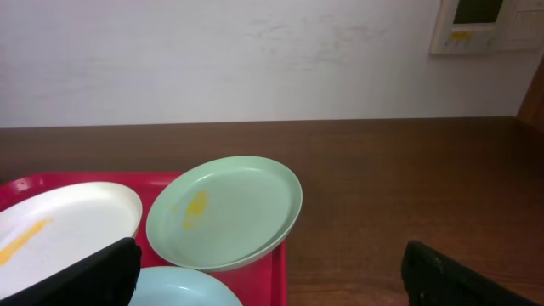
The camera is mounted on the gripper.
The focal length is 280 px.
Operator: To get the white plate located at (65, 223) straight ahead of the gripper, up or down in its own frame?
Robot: down
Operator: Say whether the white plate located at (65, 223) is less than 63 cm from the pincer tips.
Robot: yes
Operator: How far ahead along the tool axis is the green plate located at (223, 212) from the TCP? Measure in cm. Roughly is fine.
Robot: approx. 21 cm
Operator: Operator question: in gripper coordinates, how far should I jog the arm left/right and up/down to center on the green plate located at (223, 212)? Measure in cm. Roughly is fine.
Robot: left by 6 cm, down by 14 cm
